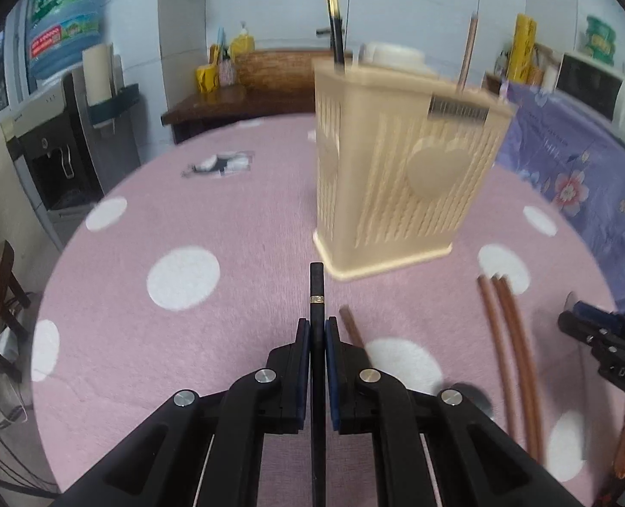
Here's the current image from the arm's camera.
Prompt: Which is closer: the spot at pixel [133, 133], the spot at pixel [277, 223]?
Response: the spot at pixel [277, 223]

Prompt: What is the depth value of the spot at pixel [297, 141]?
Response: about 41.0 cm

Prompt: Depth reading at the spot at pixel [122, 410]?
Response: about 12.3 cm

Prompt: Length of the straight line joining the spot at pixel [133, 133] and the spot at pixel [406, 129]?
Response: about 95.4 cm

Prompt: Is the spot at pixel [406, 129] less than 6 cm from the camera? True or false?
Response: false

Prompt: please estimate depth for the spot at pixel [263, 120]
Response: about 48.8 cm

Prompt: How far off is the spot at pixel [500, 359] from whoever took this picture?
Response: about 15.5 cm

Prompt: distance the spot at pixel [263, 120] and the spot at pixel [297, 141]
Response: about 14.1 cm

